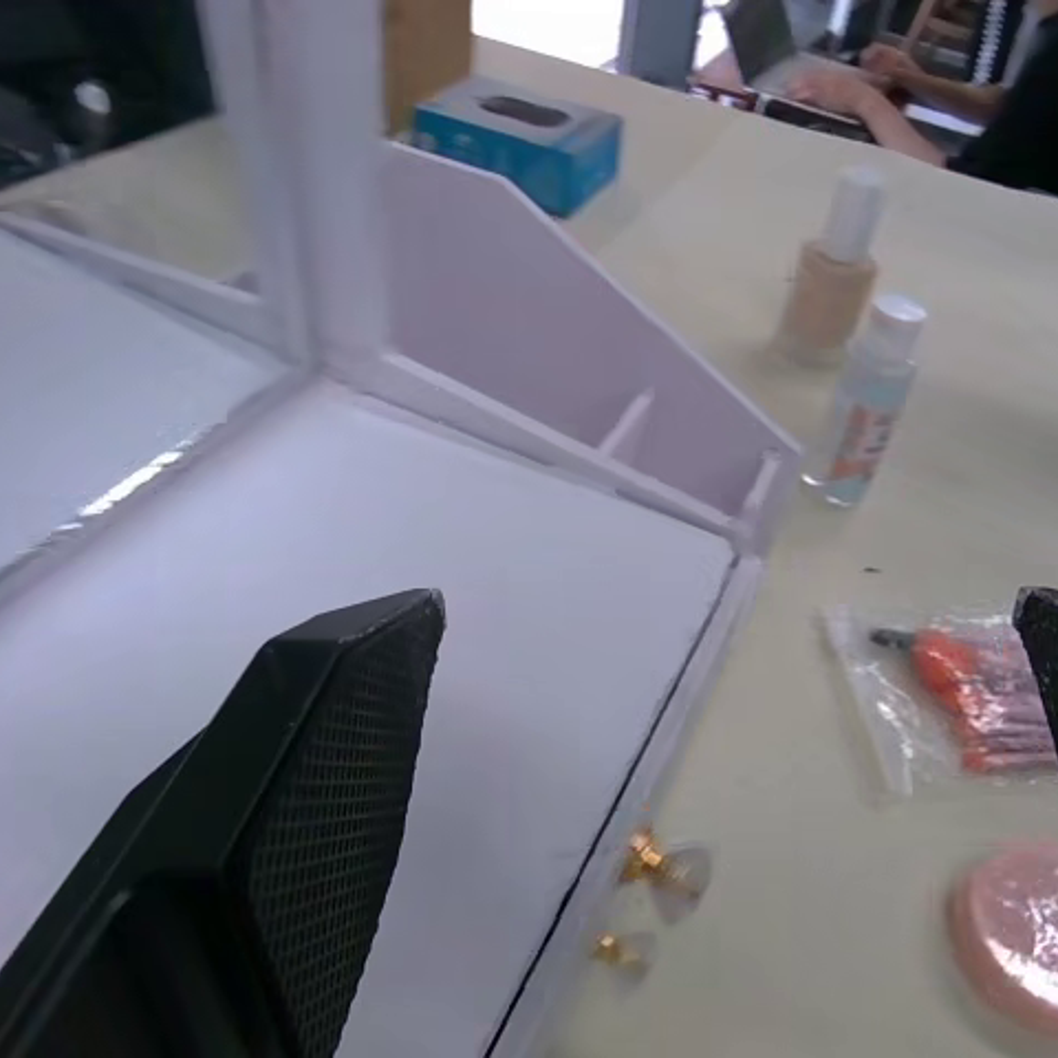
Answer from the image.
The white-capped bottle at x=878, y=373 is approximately 0.029 m in width.
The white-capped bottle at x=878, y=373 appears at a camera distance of 0.364 m.
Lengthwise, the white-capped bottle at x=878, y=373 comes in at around 0.101 m.
